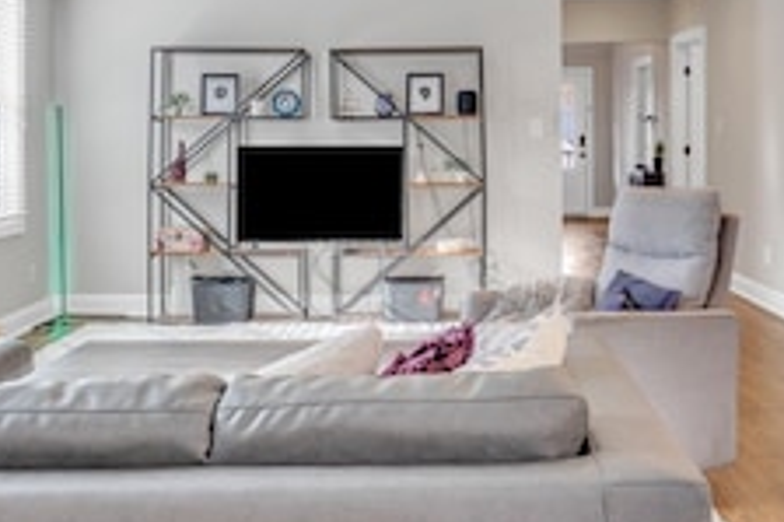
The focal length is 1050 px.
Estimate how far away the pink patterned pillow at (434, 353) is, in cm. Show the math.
Endpoints: (380, 373), (475, 329)
Actual span ≈ 21.1 cm
Span in pixels = √((475 − 380)² + (373 − 329)²) = 105 px
Depth = focal length × actual span ÷ span in pixels = 1050 × 21.1 ÷ 105 = 211.0 cm
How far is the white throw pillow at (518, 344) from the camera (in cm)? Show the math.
Endpoints: (473, 346), (570, 336)
Actual span ≈ 19.6 cm
Span in pixels = √((570 − 473)² + (346 − 336)²) = 98 px
Depth = focal length × actual span ÷ span in pixels = 1050 × 19.6 ÷ 98 = 210.0 cm
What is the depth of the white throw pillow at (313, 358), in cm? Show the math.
Endpoints: (256, 371), (376, 371)
Actual span ≈ 24.5 cm
Span in pixels = 376 − 256 = 120 px
Depth = focal length × actual span ÷ span in pixels = 1050 × 24.5 ÷ 120 = 214.4 cm
